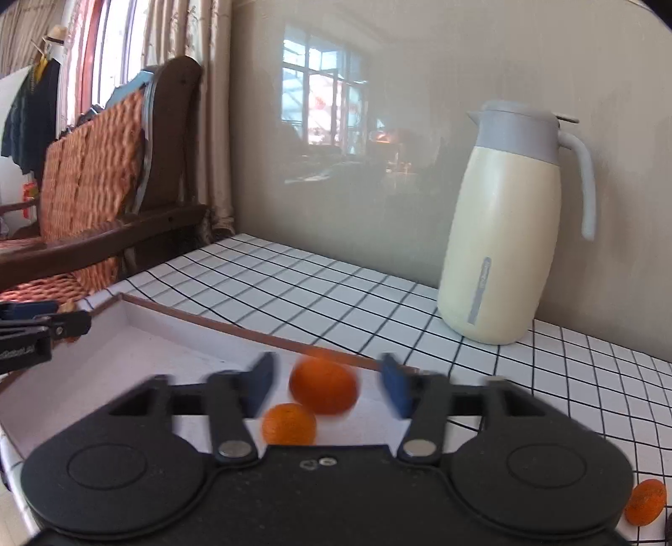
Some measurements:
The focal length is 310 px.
(1) i need the depth for the large round orange at x=324, y=389
In cm, please.
Solution: roughly 13.0 centimeters
(2) Estimate the distance from the camera to pixel x=216, y=120. In cm, please.
Solution: roughly 57.5 centimeters
(3) What is the Euclidean distance between the large round orange at x=324, y=389 and the smaller mandarin at x=289, y=424? In cm, please.
Solution: roughly 9.0 centimeters
(4) Depth of pixel x=108, y=78 from the viewer? In cm, please.
Solution: roughly 126.2 centimeters
(5) From the camera, how far is the smaller mandarin at x=289, y=424? In cm, please.
Solution: roughly 19.9 centimeters
(6) In this image, which is closer: pixel x=206, y=211 or pixel x=274, y=62?
Solution: pixel x=274, y=62
(7) Say whether pixel x=128, y=50 is located less than 200 centimeters from the camera that shot this.
Solution: yes
(8) Is pixel x=523, y=109 more distant from the camera than 10 centimeters?
Solution: yes
